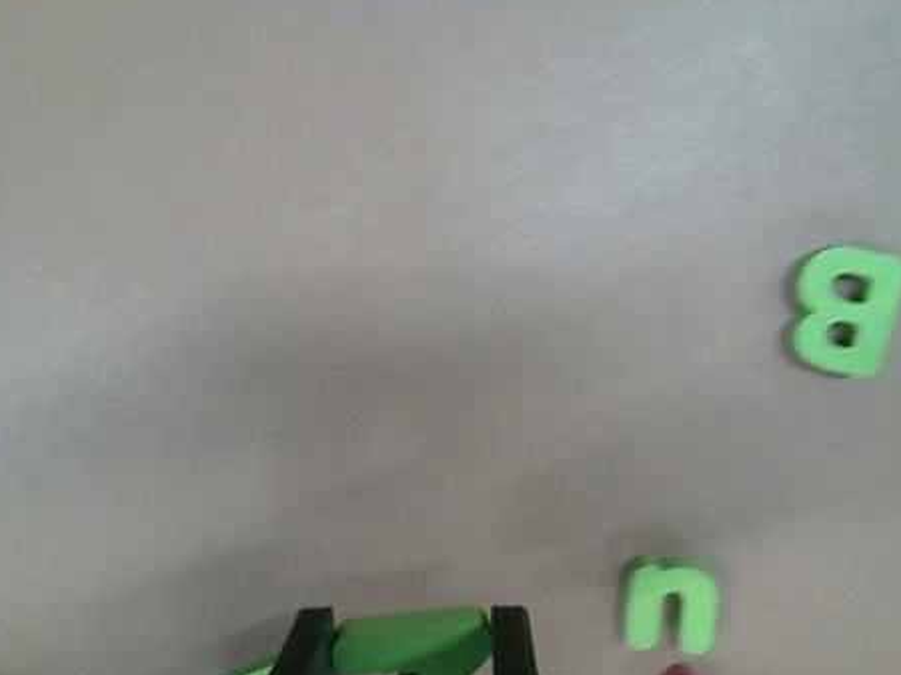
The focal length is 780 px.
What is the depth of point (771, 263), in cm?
19.8
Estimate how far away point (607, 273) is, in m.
0.20
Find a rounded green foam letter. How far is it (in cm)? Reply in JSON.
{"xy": [843, 331], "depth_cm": 19.8}
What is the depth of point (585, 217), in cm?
19.9
